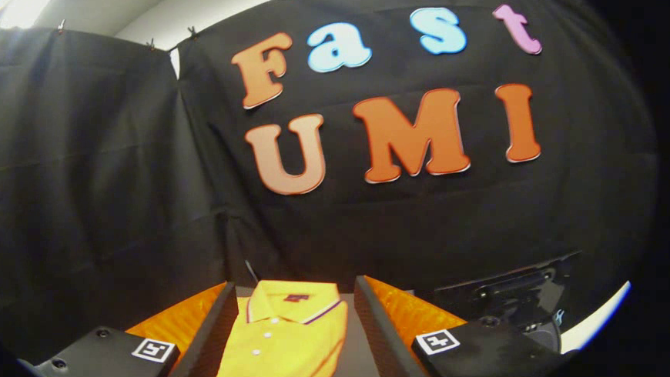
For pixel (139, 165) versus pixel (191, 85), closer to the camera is pixel (139, 165).
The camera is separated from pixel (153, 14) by 82.6 cm.
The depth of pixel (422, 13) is 64.8 cm.
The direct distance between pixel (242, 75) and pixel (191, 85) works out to 26.6 cm.
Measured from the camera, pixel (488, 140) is 71.0 cm away.
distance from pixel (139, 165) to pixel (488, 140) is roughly 118.1 cm
